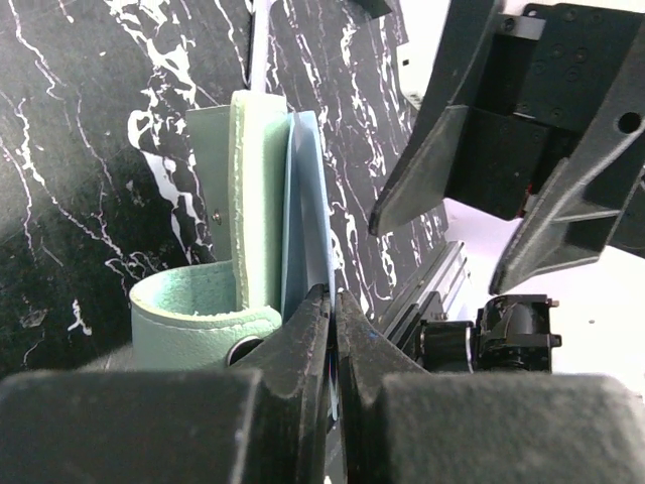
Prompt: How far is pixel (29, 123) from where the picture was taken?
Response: 17.9 centimetres

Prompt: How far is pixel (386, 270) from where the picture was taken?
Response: 46.9 centimetres

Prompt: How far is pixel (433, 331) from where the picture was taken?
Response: 49.4 centimetres

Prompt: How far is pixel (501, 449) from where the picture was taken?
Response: 3.0 centimetres

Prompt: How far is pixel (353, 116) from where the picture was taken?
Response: 44.6 centimetres

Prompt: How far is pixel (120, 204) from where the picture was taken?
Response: 20.9 centimetres

